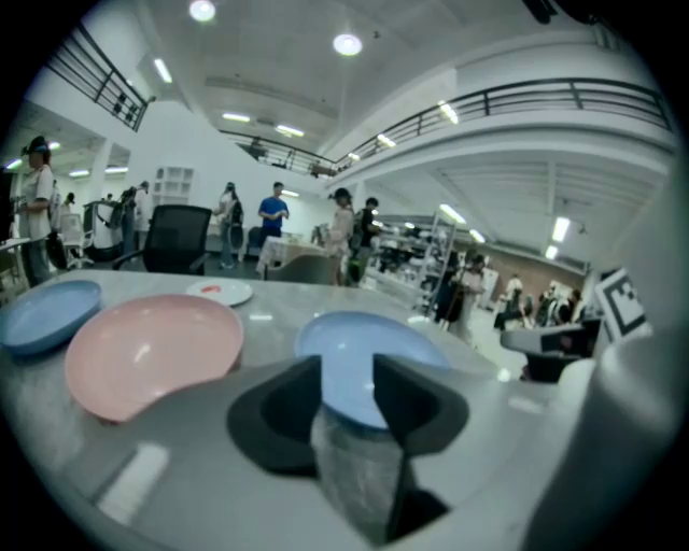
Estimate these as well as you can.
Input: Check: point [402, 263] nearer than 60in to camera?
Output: no
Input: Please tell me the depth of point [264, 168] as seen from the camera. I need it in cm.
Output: Close to 323.8cm.
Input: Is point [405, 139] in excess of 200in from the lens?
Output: no
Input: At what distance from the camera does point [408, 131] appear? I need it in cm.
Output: Looks like 245.1cm.
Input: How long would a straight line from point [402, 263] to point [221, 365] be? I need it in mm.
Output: About 2612mm, straight-line.
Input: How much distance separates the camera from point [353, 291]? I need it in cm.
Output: Point [353, 291] sits about 59.4cm away.
